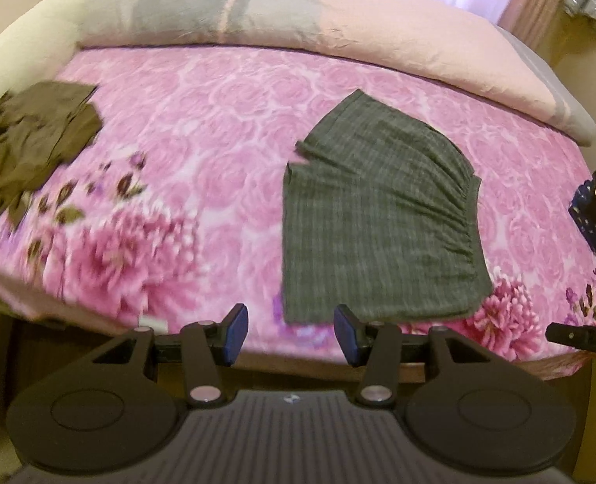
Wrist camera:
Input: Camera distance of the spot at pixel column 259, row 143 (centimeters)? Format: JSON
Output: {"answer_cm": 52.8}
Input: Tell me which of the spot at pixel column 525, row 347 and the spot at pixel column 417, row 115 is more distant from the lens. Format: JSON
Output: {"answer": "spot at pixel column 417, row 115"}
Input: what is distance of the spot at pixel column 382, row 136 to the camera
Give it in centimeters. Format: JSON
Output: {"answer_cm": 56.4}
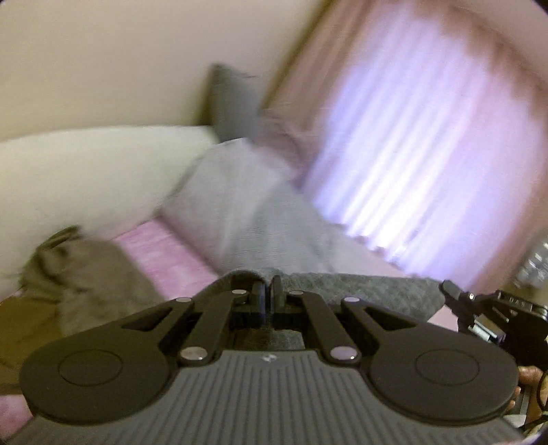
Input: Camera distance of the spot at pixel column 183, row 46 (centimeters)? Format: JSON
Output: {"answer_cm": 76.3}
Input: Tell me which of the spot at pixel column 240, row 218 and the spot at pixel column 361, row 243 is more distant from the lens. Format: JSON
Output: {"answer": "spot at pixel column 361, row 243"}
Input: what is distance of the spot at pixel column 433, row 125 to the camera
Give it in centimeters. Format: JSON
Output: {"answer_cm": 152.8}
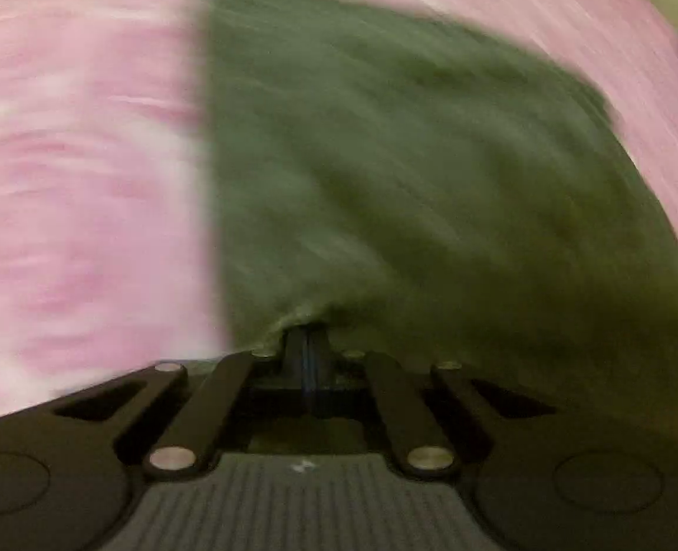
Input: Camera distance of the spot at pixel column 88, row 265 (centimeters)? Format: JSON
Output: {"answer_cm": 16.3}
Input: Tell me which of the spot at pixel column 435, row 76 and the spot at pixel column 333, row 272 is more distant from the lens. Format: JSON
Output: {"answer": "spot at pixel column 435, row 76"}
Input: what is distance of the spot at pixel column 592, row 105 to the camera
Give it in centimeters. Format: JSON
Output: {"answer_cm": 29.8}
